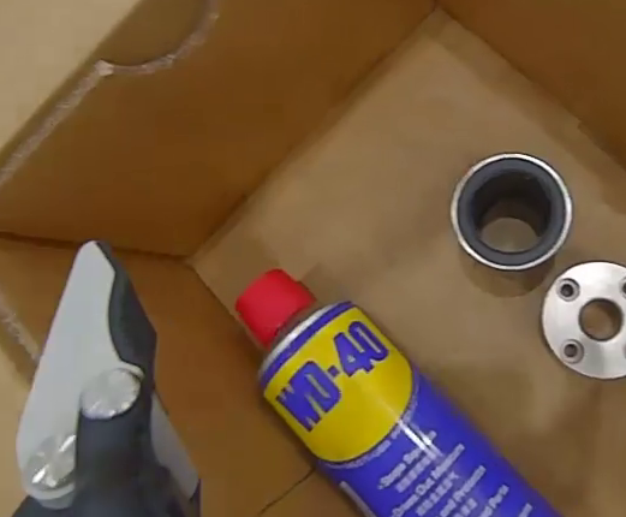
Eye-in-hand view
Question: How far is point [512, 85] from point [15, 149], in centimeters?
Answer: The distance is about 23.9 centimeters.

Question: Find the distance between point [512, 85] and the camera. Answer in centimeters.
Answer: Depth: 30.8 centimeters.

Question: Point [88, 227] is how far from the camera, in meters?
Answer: 0.280 meters from the camera.

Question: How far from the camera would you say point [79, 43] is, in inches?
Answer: Approximately 8.4 inches.

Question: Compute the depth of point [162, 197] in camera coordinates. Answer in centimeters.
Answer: About 29.9 centimeters from the camera.

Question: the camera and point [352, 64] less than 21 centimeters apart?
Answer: No.

